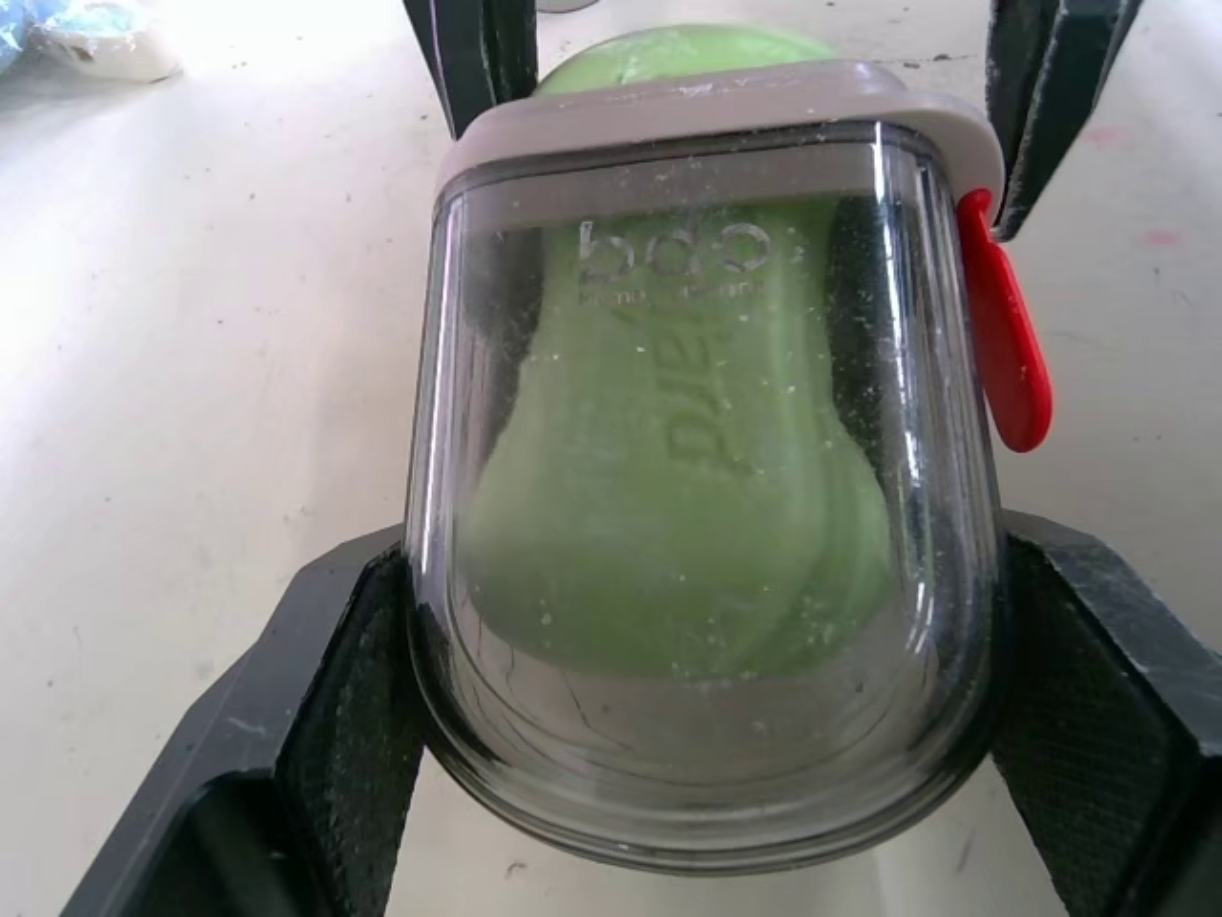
### If the picture were mirrored top-to-bottom, would the red latch then sit nearer the bottom edge than the green soap bar?
Yes

### Sweeping upward from the bottom border of the picture, would the red latch be reached before the green soap bar?
No

### Sweeping the gripper from the image's right edge toward its left edge, which object does it meet first, the green soap bar or the red latch?
The red latch

### Drawing a vertical line through the green soap bar, how many of the red latch and the green soap bar lie strictly to its left in the picture: none or one?
None

